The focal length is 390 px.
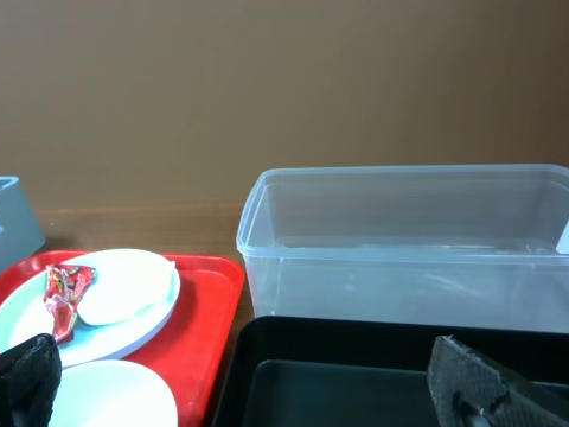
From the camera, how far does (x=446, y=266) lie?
0.940 feet

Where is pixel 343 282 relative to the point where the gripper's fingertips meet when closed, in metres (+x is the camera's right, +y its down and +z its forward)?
(0.055, 0.019, 0.211)

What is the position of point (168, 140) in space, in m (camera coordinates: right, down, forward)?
(-0.182, -0.115, 0.590)

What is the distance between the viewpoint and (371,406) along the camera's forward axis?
0.289m

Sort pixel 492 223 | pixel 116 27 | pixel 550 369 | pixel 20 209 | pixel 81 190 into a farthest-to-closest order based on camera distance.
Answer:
pixel 81 190 → pixel 116 27 → pixel 20 209 → pixel 492 223 → pixel 550 369

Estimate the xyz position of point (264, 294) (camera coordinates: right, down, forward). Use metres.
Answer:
(-0.017, 0.068, 0.324)

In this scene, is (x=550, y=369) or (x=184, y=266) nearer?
(x=550, y=369)

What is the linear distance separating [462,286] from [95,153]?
1.819 ft

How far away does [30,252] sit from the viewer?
0.492 metres

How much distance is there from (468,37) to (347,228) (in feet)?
0.999

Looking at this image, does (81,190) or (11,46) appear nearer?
(11,46)

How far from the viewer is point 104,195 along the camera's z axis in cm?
63.2

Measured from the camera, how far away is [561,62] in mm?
542

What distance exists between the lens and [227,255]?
0.480m

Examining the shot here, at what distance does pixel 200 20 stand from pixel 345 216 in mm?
330

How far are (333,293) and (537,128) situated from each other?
0.456 m

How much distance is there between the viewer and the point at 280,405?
0.289 metres

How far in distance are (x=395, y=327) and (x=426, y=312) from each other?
31 millimetres

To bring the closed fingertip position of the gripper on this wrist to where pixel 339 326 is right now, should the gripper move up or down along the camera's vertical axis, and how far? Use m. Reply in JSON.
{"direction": "down", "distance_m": 0.056}

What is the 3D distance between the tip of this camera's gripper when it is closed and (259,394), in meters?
0.230

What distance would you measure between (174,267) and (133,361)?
11.3 centimetres

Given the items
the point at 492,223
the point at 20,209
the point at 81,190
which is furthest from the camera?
the point at 81,190

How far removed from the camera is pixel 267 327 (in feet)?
1.049

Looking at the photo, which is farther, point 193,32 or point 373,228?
point 193,32

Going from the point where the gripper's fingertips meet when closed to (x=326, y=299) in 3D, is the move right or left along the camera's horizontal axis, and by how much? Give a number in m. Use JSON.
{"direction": "right", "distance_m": 0.044}

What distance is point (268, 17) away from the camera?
51.5cm

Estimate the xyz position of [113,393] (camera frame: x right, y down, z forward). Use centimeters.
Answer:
(-12.0, 12.6, 25.7)
